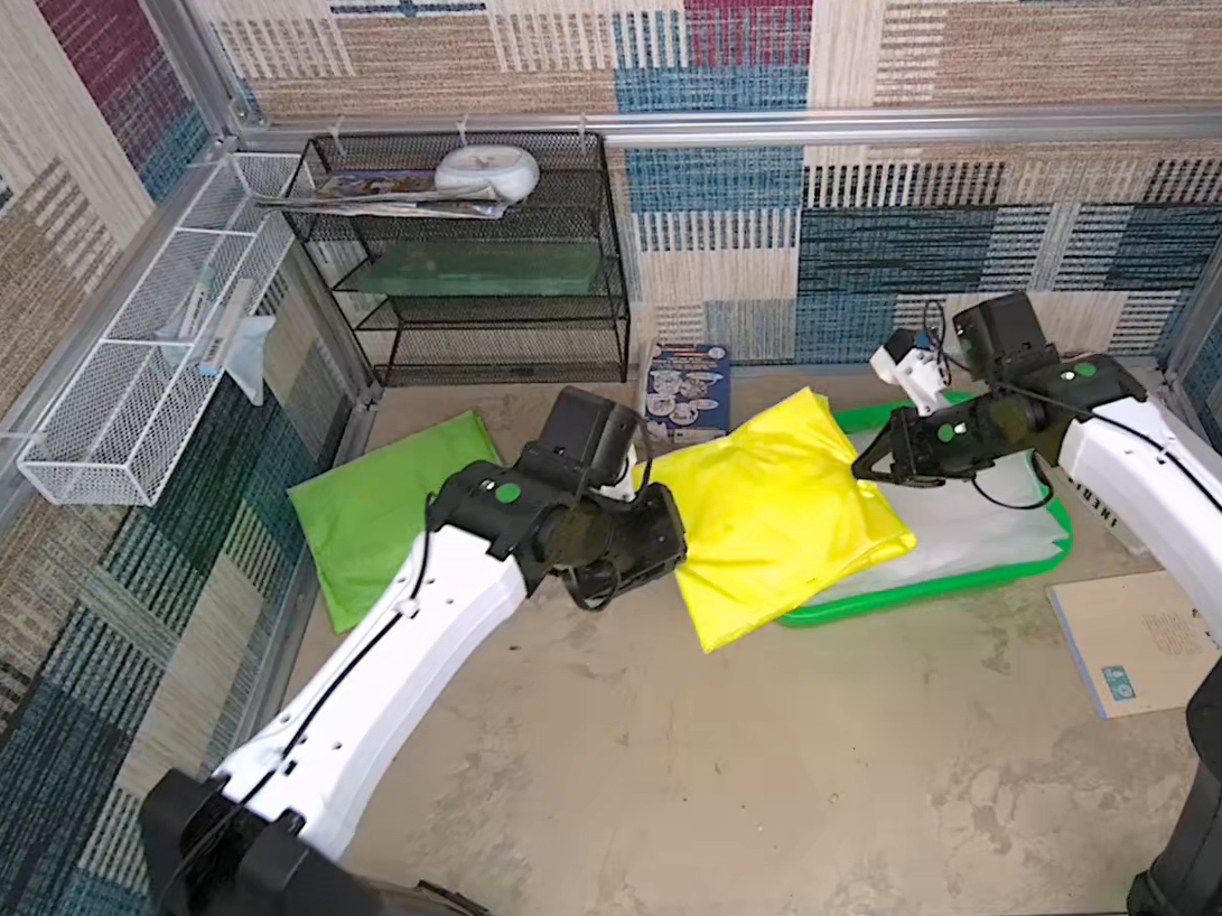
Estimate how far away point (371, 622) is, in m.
0.47
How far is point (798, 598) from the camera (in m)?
0.77
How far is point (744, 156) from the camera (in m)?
1.01
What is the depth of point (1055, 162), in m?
1.03
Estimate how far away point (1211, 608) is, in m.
0.52
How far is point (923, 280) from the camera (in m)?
1.17
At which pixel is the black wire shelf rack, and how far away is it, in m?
(468, 258), 1.080 m
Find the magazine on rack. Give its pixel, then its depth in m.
(364, 193), 0.939 m
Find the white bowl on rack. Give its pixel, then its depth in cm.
(509, 173), 90.1 cm
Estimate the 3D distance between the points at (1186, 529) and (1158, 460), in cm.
5.3
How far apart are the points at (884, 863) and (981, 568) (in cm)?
31.6
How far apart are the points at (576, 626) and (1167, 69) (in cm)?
90.3
